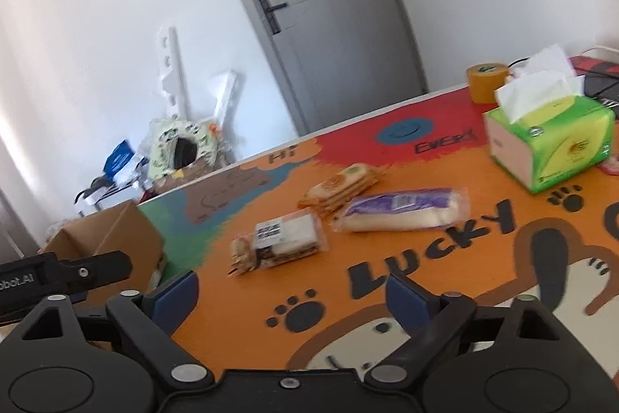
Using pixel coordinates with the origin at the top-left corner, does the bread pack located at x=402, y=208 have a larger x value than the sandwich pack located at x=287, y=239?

yes

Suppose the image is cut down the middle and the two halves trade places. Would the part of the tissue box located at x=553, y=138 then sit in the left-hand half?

yes

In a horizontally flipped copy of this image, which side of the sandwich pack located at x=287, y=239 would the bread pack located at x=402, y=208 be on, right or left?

left

